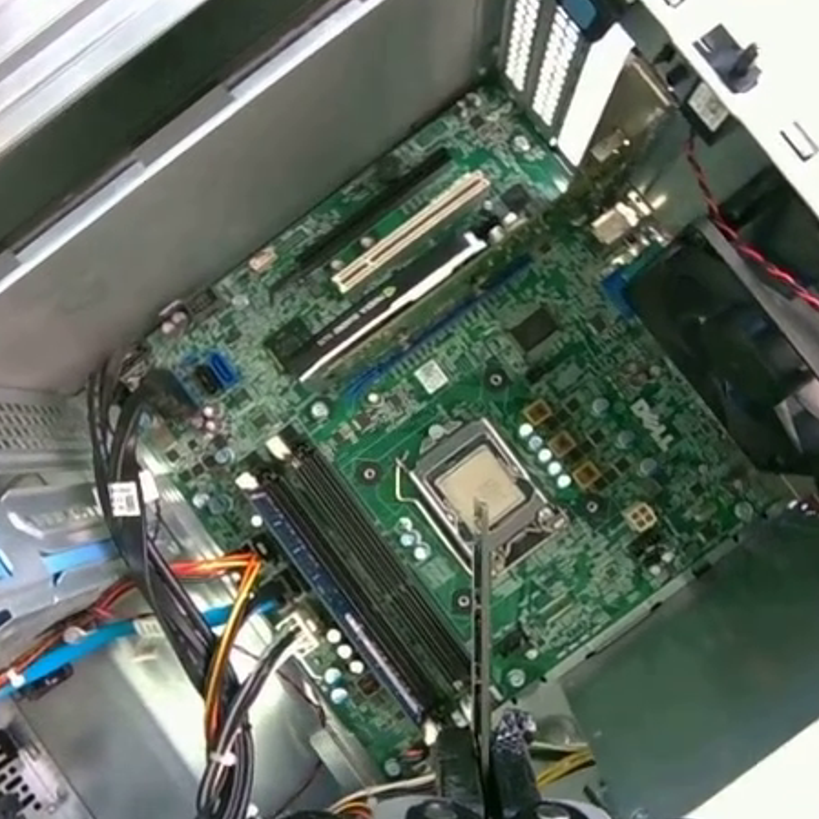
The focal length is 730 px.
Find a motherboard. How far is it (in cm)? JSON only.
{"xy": [425, 382], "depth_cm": 34.4}
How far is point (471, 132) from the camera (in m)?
0.344
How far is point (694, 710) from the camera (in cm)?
24.0
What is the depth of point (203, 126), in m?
0.199
